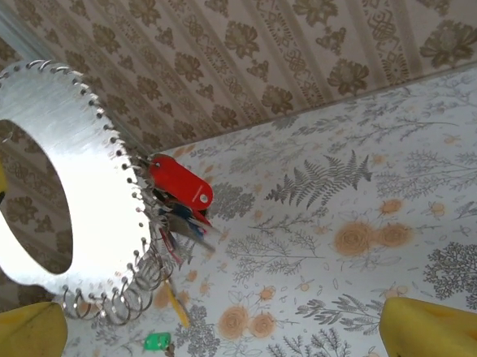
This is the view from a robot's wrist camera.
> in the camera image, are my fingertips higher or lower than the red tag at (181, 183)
lower
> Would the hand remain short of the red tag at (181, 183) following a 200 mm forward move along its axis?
no
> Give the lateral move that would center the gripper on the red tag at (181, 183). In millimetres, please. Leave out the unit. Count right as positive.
-25
